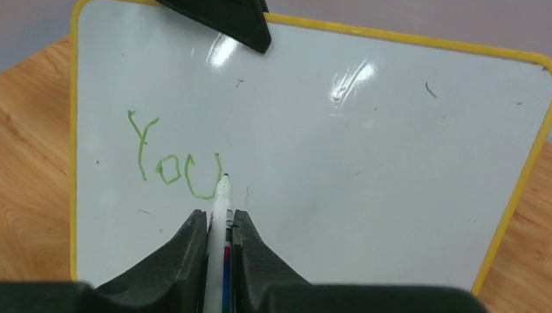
In camera coordinates, the marker seen at [217, 261] has a depth of 11.5 cm.
The spot at pixel [459, 62] appears at a camera distance of 26.1 cm.
Between the spot at pixel [85, 88] and the marker seen at [217, 261], the distance is 23.2 cm.
Straight-line distance, the spot at pixel [215, 309] to the spot at pixel [261, 30]: 20.4 cm.
From where the picture was taken, the spot at pixel [215, 309] is about 9.8 cm away.
Along the viewing axis, the spot at pixel [532, 248] lies beyond the spot at pixel [85, 88] by 16.3 cm.
From the viewpoint of this photo, the spot at pixel [29, 92] is 56.4 cm away.
